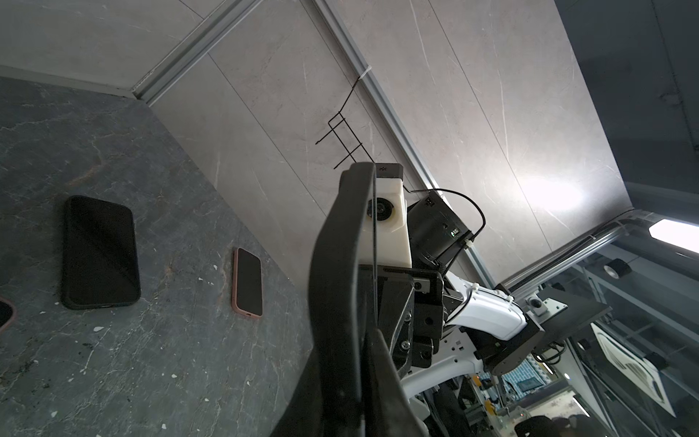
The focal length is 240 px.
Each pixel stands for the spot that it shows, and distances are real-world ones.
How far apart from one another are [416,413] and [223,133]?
104.5cm

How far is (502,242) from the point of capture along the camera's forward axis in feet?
2.43

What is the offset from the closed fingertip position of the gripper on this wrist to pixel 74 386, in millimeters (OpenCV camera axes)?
(-273, 115, 149)

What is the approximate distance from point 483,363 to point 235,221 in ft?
2.02

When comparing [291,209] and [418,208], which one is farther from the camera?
[291,209]

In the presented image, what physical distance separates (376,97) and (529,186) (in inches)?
19.55

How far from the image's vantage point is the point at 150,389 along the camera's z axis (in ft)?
0.96

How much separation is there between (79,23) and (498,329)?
82.6 cm

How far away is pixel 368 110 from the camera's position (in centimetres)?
64.6

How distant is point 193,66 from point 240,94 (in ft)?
0.41

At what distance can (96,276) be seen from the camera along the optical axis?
0.998ft

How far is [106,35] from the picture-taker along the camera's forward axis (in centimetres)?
44.2

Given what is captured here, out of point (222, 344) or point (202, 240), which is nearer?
point (222, 344)

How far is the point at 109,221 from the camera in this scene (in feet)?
1.16

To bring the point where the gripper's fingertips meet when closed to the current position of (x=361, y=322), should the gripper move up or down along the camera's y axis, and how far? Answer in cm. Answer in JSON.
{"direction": "up", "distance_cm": 1.9}

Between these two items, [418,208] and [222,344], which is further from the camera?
[222,344]

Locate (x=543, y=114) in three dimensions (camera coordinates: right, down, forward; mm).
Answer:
(516, -235, 647)

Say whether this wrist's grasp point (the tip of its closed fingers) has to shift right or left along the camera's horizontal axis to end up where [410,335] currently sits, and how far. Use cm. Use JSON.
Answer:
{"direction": "right", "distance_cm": 4.6}

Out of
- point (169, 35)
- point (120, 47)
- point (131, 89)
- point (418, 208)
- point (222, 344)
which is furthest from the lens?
point (131, 89)

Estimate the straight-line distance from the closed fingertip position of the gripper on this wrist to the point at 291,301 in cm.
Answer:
60.4

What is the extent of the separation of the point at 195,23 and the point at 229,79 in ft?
0.39

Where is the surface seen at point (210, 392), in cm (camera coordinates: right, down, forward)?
(-19.8, 24.5, 34.9)

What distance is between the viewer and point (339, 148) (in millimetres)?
675

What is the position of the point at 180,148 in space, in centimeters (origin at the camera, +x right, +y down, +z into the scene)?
(-41.8, -14.2, 60.9)

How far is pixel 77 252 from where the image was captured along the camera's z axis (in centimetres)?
30.2

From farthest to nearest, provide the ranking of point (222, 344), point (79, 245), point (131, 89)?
point (131, 89) → point (222, 344) → point (79, 245)

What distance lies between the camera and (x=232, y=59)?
619mm
